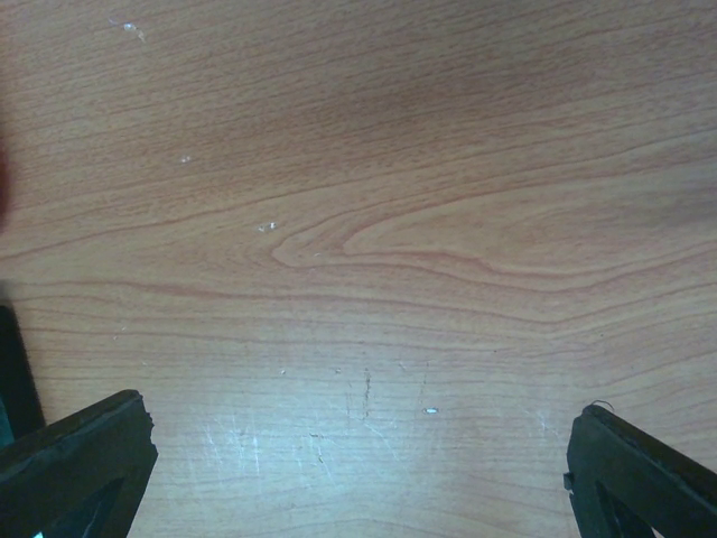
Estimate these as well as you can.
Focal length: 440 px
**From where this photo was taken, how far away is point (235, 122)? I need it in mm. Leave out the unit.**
151

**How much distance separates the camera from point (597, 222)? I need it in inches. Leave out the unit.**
5.5

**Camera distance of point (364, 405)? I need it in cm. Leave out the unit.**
16.5

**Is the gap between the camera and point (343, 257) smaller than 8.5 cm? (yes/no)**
No.

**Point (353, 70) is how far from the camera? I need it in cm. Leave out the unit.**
14.1

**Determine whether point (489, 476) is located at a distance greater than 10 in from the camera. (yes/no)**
No.

